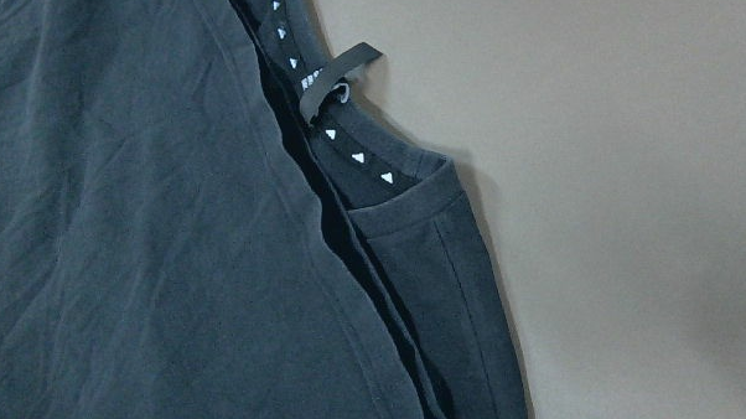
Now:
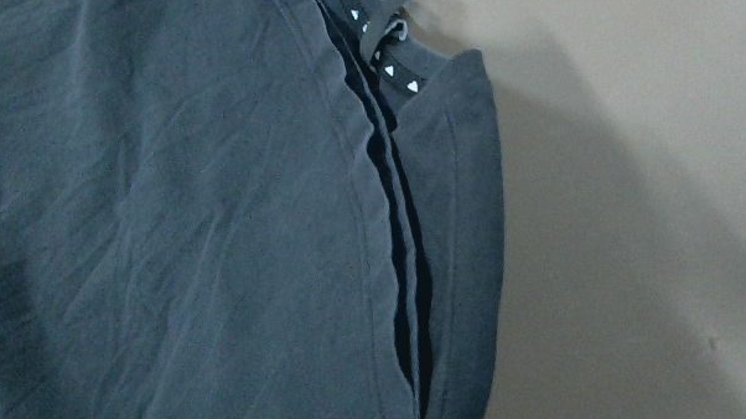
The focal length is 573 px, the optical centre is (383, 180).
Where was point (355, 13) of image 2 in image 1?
moved
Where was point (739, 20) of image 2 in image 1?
out of view
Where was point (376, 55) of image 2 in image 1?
moved
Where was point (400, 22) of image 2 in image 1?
moved
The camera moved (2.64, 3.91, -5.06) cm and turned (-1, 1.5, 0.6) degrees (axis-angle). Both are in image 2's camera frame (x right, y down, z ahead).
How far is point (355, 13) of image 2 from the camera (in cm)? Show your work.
Match in image 1: it moved, so can't triangulate
Estimated depth ≈ 31.7 cm
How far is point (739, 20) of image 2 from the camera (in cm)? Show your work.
Match in image 1: out of view, so can't triangulate
Estimated depth ≈ 24.4 cm
